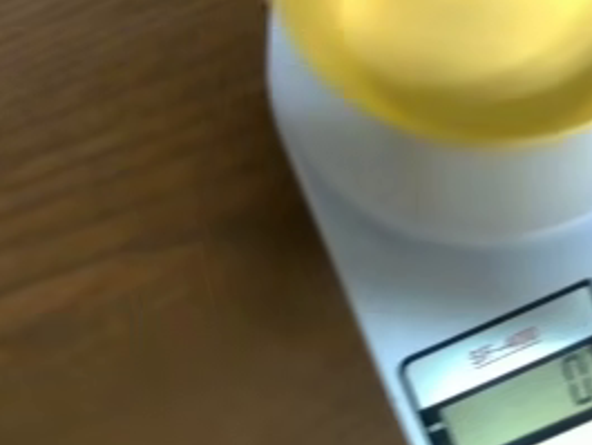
From where the picture was taken, the spot at x=456, y=117 is about 22 cm away.
The camera's distance to the spot at x=101, y=195 is greater than its distance to the spot at x=539, y=233 by 8 cm.
Taking depth into account, the spot at x=387, y=213 and the spot at x=266, y=146 are 7 cm apart.
The spot at x=59, y=287 lies at roughly 29 cm from the camera.
The spot at x=387, y=213 appears at a camera distance of 23 cm.
Along the camera's viewing axis, the spot at x=14, y=441 is 28 cm out.
The spot at x=266, y=146 lies at roughly 28 cm from the camera.
